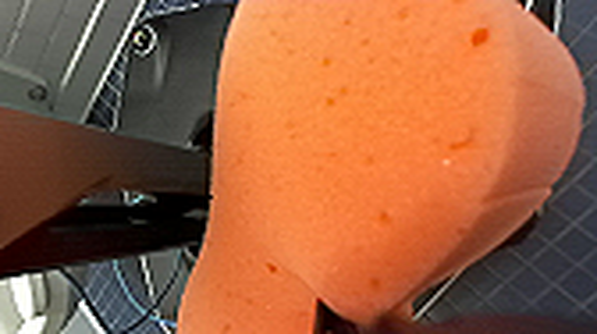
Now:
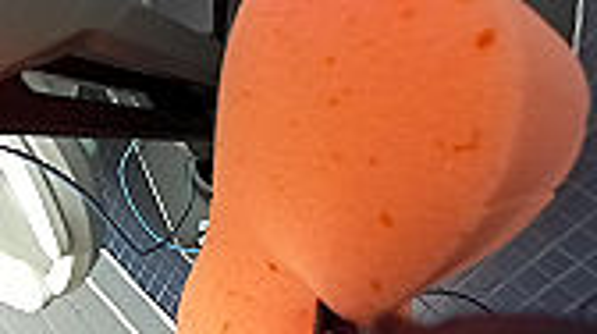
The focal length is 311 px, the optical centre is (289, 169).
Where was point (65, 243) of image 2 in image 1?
[41, 303]
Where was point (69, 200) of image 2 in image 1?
hidden
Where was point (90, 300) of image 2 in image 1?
out of view
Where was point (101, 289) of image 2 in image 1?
out of view
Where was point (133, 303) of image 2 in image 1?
out of view
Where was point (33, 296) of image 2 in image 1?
out of view
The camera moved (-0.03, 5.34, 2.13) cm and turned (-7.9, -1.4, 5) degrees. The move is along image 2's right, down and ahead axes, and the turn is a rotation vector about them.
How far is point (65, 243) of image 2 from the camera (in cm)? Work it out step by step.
Match in image 1: (41, 303)
Lens distortion: small
Without the rotation = (41, 303) rotated by (7.9, 1.4, -5) degrees = (75, 272)
Shift in y = 272 − 243 = 29 px
Pixels from centre = 272 − 169 = 103 px
Depth = (focal length × move down − pixels from centre × move ahead) / shift = (311 × 5.34 − 103 × 2.13) / 29 = (1660.74 − 219.39) / 29 = 1441.35 / 29 = 49.7 cm
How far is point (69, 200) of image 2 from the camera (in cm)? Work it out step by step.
Match in image 1: hidden, so can't triangulate
Depth ≈ 49.8 cm
